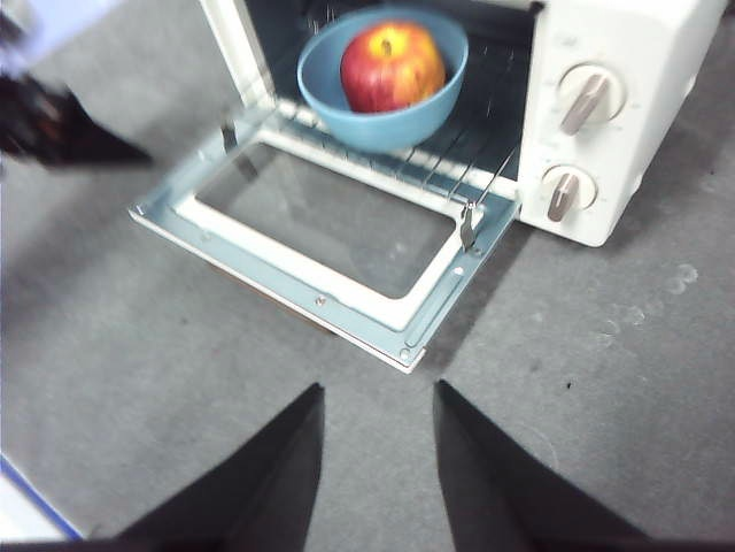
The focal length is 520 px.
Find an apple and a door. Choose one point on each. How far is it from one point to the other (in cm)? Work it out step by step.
Apple: at (394, 67), depth ≈ 34.6 cm
Door: at (275, 270), depth ≈ 37.8 cm
Gap across the image ≈ 16.0 cm
Depth gap = 37.8 - 34.6 = 3.2 cm
Straight-line distance = √(gap across the image² + depth gap²) = √(16.0² + 3.2²) = 16.3 cm
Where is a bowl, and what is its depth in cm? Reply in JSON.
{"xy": [392, 128], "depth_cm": 34.8}
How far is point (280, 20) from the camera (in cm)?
42.1
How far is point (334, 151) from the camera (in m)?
0.481
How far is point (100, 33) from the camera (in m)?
0.716
